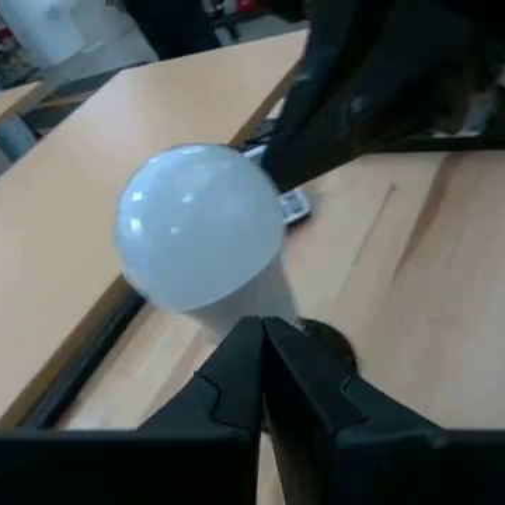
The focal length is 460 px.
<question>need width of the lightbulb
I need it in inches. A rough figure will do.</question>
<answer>In reality, the lightbulb is 2 inches wide.</answer>
